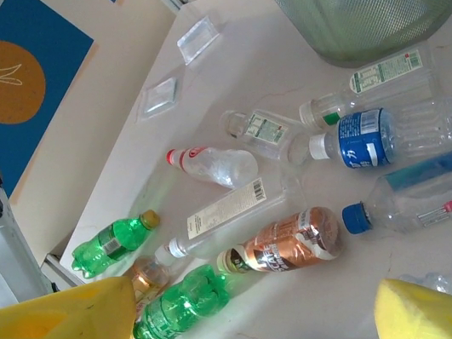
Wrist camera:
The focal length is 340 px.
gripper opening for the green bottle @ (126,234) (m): 0.06
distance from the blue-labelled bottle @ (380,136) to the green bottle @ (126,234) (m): 0.42
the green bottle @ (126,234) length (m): 0.17
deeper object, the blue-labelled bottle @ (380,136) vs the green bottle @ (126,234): green bottle
